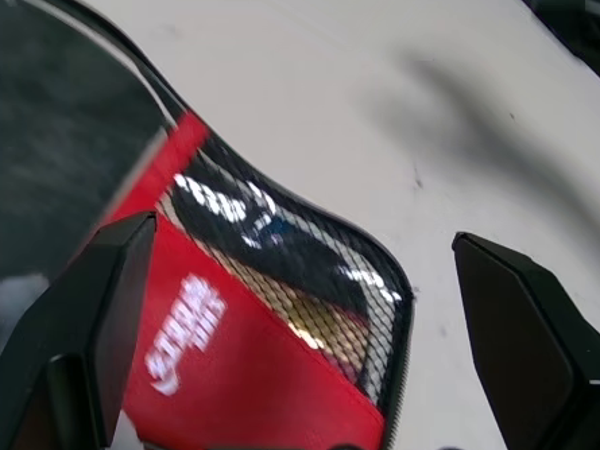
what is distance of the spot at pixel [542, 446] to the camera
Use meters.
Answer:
0.089 meters.
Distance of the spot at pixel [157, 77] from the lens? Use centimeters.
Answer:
22.3 centimeters.
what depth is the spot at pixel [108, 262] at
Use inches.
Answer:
3.7 inches.
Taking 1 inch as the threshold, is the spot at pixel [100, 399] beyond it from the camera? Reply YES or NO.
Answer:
YES.
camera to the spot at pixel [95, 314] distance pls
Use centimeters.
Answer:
8.2 centimeters.
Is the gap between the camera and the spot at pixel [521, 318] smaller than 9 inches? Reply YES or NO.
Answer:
YES.
